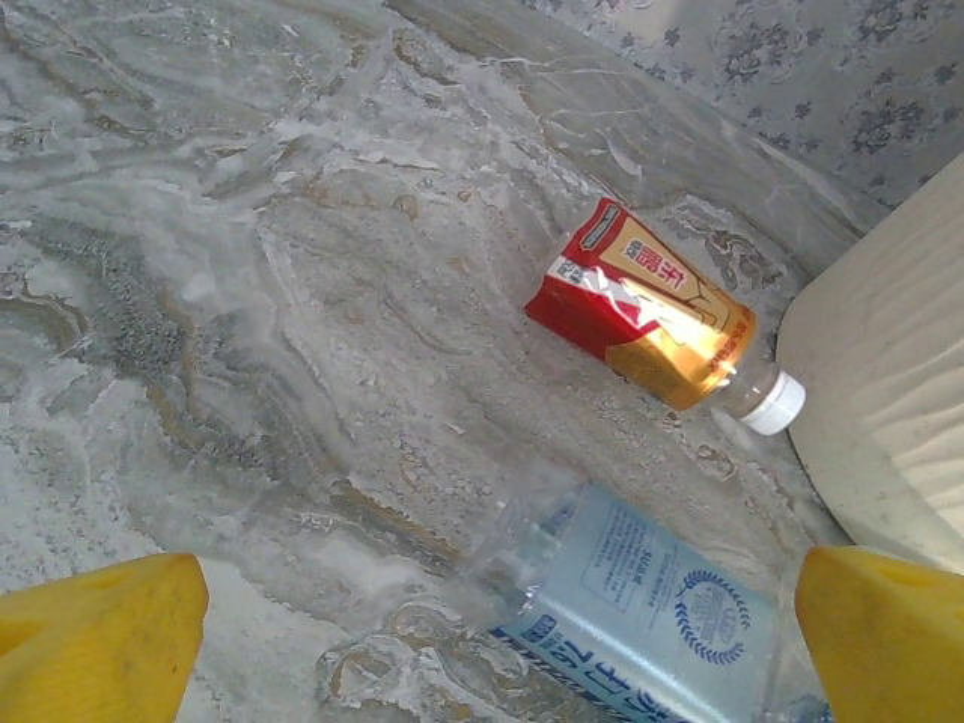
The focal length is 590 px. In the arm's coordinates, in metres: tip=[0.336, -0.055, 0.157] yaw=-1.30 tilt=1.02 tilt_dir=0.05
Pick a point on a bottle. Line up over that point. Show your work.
Bottle: at (618, 294)
Going straight down, the gripper lands at: (363, 653)
Offset right in the image ≈ 0.084 m
Offset up in the image ≈ 0.137 m
Image right, in the arm's axes = (cos(yaw), sin(yaw)) = (cos(-1.30), sin(-1.30)) = (0.267, -0.964)
Image up, in the arm's axes = (-sin(yaw), cos(yaw)) = (0.964, 0.267)
Move = offset right · image right + offset up · image up = 0.084 · (0.267, -0.964) + 0.137 · (0.964, 0.267) = (0.154, -0.044) m
New position = tip + move = (0.336, -0.055) + (0.154, -0.044) = (0.490, -0.099) m
Distance to move = √(0.154² + (-0.044)²) = 0.160 m
Lined up before the move (within 0.02 m)? 0.160 ≥ 0.02, so no
